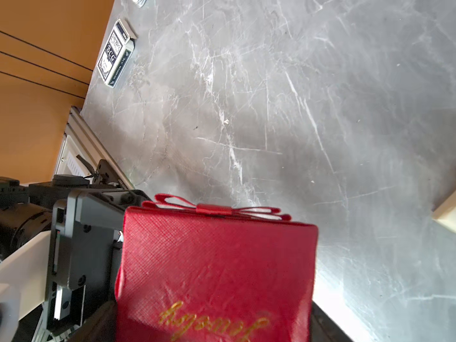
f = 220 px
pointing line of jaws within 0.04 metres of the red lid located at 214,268 yes
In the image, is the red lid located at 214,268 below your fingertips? no
